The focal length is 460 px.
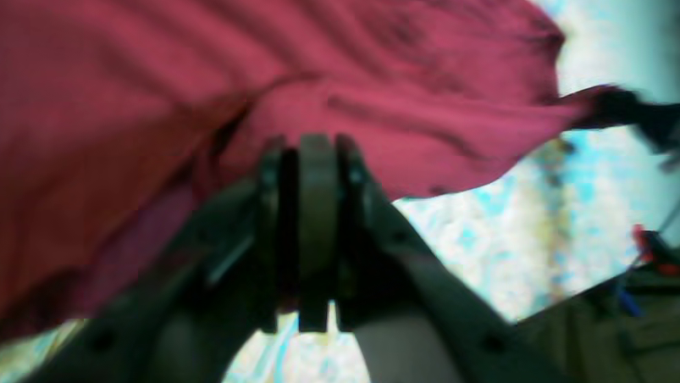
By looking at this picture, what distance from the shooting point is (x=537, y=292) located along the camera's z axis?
511 millimetres

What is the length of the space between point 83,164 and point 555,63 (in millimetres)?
584

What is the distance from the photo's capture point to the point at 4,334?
0.599 ft

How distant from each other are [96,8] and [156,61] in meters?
0.038

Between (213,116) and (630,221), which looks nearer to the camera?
(213,116)

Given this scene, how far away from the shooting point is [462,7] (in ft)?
1.572

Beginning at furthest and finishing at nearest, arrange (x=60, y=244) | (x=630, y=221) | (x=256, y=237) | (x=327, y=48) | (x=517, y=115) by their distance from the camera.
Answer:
(x=630, y=221), (x=517, y=115), (x=327, y=48), (x=60, y=244), (x=256, y=237)

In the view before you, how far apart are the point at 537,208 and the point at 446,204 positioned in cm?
17.3

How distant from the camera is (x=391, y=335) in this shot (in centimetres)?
8.2

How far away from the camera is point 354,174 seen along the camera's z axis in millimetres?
100

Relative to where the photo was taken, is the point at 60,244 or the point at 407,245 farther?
the point at 60,244

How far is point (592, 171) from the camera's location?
67.1cm

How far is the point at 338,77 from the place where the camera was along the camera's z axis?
35.2 cm

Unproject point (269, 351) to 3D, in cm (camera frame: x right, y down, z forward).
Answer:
(-4.2, 9.5, 27.0)

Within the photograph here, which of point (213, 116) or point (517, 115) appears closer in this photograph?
point (213, 116)

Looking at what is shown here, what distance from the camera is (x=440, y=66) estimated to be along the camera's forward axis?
0.452 m

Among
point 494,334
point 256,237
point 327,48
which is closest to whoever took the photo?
point 494,334

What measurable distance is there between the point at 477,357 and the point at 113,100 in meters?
0.227

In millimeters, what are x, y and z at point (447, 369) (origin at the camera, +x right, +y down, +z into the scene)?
(14, 24, 63)

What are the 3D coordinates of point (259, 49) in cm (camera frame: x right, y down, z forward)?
(-5.3, -9.3, 30.0)

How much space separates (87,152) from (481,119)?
367 mm

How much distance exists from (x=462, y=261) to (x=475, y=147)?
11.2cm

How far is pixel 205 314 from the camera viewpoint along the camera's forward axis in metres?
0.077
